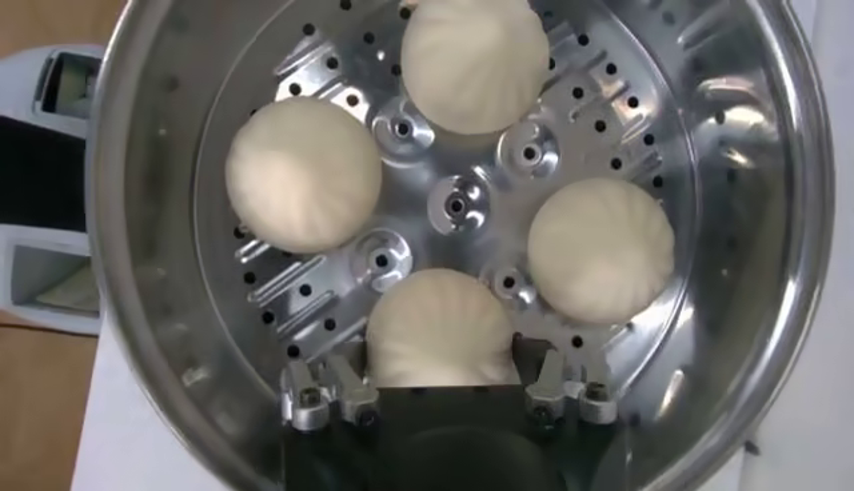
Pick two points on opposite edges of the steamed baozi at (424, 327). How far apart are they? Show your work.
Physical size ~ 7.7 cm
Edges: (367, 330), (511, 324)
Size in pixels = sqrt((511 - 367)**2 + (330 - 324)**2) = 144 px
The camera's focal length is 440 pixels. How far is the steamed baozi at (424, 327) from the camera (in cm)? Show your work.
Depth = focal length * physical size / size in pixels = 440 * 7.7 / 144 = 23.5 cm
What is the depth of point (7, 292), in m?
0.851
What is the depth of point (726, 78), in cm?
20.9
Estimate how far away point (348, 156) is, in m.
0.203
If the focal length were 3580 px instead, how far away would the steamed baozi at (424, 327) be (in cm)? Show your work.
Depth = focal length * physical size / size in pixels = 3580 * 7.7 / 144 = 191.4 cm
